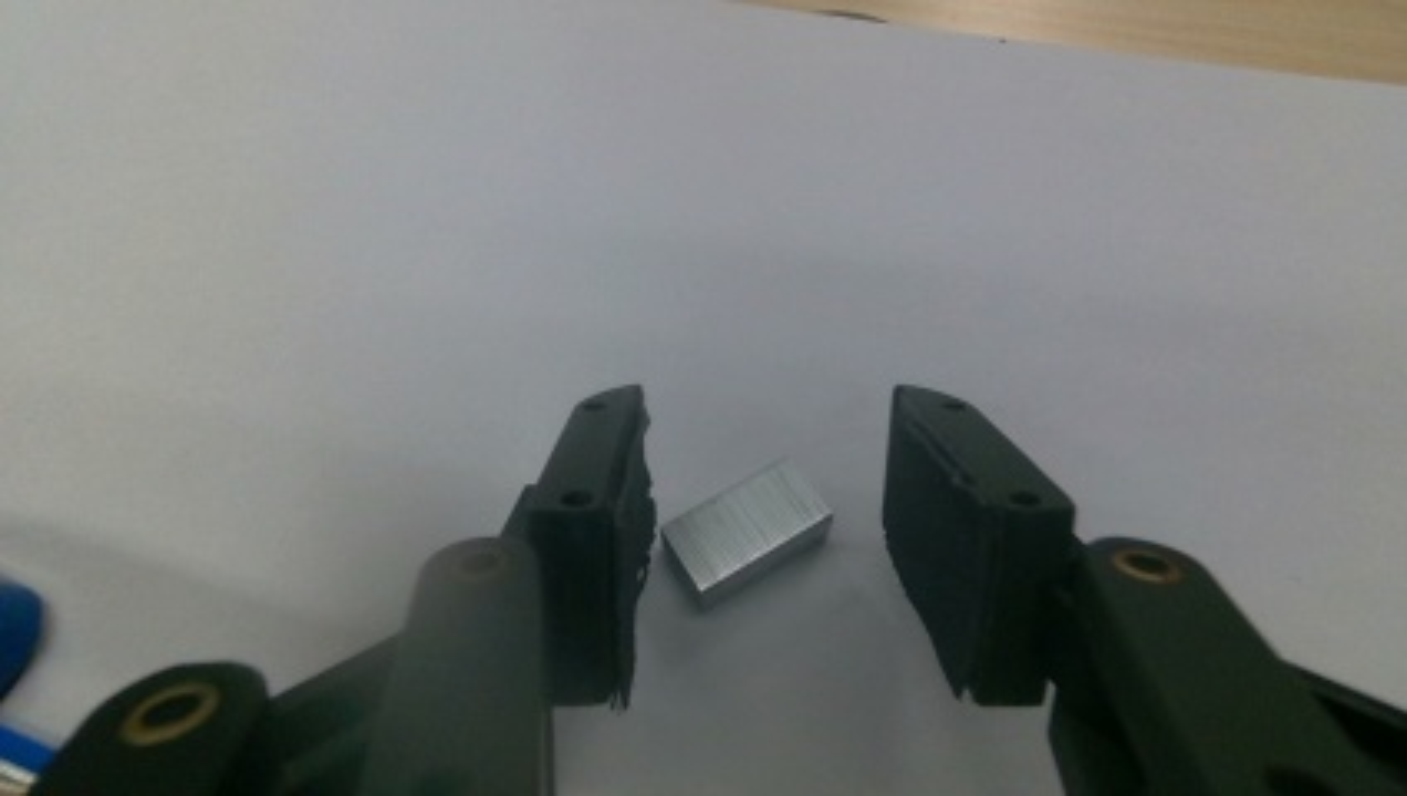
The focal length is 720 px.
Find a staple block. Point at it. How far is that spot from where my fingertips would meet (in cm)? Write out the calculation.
Where the fingertips would meet: at (758, 452), depth ≈ 11.2 cm
Staple block: at (748, 529), depth ≈ 10.9 cm
Forward = object depth − fingertip depth = 10.9 − 11.2 = -0.3 cm
Right of the fingertips ≈ -0.2 cm
Down from the fingertips ≈ 1.1 cm
Straight-line distance = √(forward² + right² + down²) = √((-0.3)² + (-0.2)² + 1.1²) = 1.2 cm
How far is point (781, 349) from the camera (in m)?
0.138
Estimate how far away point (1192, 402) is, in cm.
12.9
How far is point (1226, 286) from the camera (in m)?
0.145
